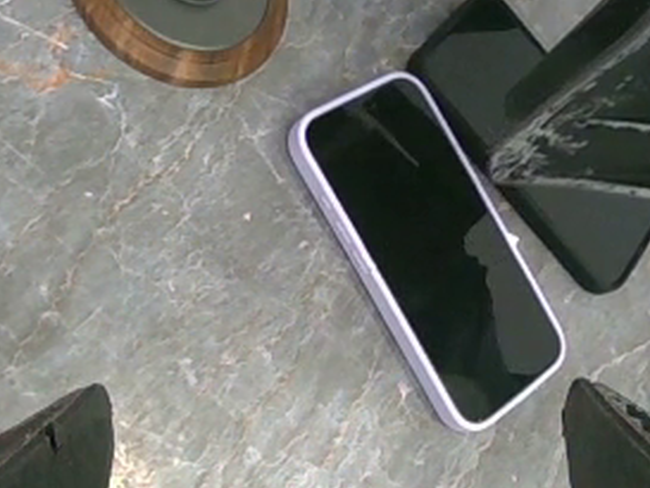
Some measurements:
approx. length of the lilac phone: 6.0 inches
